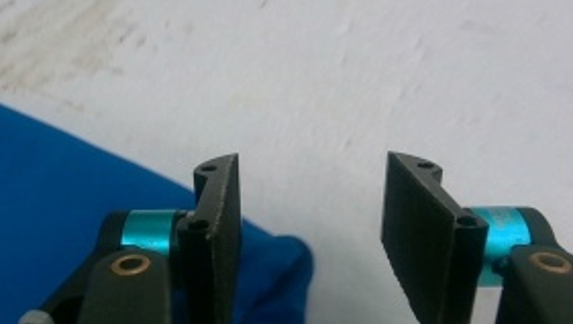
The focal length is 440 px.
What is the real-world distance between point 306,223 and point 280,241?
1.1 centimetres

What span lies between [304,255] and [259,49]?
9.4cm

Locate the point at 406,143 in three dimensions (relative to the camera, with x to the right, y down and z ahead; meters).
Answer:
(0.039, -0.006, 0.147)

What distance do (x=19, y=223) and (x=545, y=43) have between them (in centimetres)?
19.5

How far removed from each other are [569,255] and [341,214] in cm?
7.0

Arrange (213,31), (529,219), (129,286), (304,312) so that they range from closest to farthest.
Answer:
(129,286) < (529,219) < (304,312) < (213,31)

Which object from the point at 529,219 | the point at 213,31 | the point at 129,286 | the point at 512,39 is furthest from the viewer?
the point at 213,31

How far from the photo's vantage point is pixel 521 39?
16.8cm

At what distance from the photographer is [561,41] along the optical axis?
16.4cm

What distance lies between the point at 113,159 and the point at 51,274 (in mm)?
45

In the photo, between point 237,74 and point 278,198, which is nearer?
point 278,198

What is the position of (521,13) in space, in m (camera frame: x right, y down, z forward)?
(0.089, -0.056, 0.176)

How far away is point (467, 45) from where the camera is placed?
0.17m

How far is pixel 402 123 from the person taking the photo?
152mm

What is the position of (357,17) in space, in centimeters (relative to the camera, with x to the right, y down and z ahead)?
(2.9, -5.9, 18.7)

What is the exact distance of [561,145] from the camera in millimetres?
139

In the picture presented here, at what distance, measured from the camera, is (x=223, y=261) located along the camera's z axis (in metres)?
0.08

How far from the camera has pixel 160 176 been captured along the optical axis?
14.9cm

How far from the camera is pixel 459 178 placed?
0.449 ft

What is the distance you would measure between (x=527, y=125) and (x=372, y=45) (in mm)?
63

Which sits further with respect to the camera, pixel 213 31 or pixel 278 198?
pixel 213 31

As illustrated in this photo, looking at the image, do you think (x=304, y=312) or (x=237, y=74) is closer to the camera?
(x=304, y=312)

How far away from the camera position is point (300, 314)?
0.12 m
